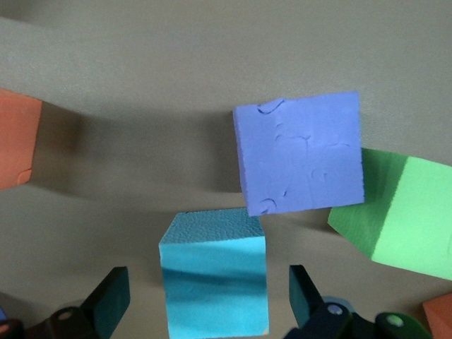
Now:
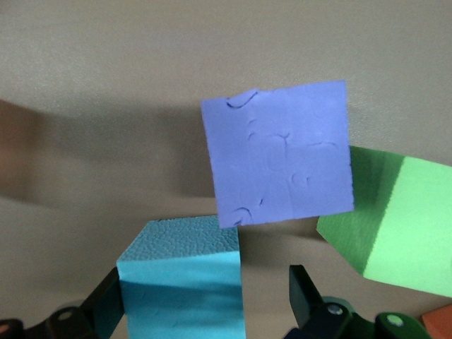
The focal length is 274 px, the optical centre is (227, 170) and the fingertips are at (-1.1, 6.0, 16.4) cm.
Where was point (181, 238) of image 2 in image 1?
[210, 226]
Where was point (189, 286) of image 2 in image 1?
[221, 266]
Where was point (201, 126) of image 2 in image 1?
[229, 128]
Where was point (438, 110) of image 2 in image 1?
[439, 117]
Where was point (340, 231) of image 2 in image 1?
[351, 222]
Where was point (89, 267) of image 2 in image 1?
[122, 253]
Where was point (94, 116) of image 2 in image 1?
[130, 119]
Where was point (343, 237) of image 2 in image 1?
[353, 227]
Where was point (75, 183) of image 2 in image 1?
[112, 178]
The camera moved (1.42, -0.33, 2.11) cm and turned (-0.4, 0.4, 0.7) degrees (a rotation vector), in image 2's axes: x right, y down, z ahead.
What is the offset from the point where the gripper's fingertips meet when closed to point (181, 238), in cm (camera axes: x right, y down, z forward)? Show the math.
Match in image 1: (210, 226)
Lens distortion: small
Without the rotation = (210, 226) rotated by (0.4, -0.4, -0.7) degrees = (209, 224)
Disparity in x = 209 - 181 = 28 px
Pixels from centre = 209 - 227 = -18 px
Depth = (focal length * move right - pixels from centre * move ahead) / disparity = (274 * 1.42 - (-18) * 2.11) / 28 = (389.08 - (-37.98)) / 28 = 427.06 / 28 = 15.3 cm
Right of the camera = (x - centre x) * depth / focal length = (181 - 227) * 15.3 / 274 = -2.6 cm
Down from the camera = (y - centre y) * depth / focal length = (238 - 170) * 15.3 / 274 = 3.8 cm
Offset = (right, down, depth) - fingertips = (-2.6, 3.8, 15.3) - (-1.1, 6.0, 16.4) = (-1.5, -2.2, -1.1) cm
Would closing now pinch that exact spot? no
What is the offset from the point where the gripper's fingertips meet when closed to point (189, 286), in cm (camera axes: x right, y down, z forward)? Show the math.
Match in image 1: (221, 266)
Lens distortion: small
Without the rotation = (221, 266) rotated by (0.4, -0.4, -0.7) degrees = (220, 264)
Disparity in x = 220 - 189 = 31 px
Pixels from centre = 220 - 227 = -7 px
Depth = (focal length * move right - pixels from centre * move ahead) / disparity = (274 * 1.42 - (-7) * 2.11) / 31 = (389.08 - (-14.77)) / 31 = 403.85 / 31 = 13.0 cm
Right of the camera = (x - centre x) * depth / focal length = (189 - 227) * 13.0 / 274 = -1.8 cm
Down from the camera = (y - centre y) * depth / focal length = (286 - 170) * 13.0 / 274 = 5.5 cm
Offset = (right, down, depth) - fingertips = (-1.8, 5.5, 13.0) - (-1.1, 6.0, 16.4) = (-0.7, -0.5, -3.4) cm
Would closing now pinch that exact spot? maybe
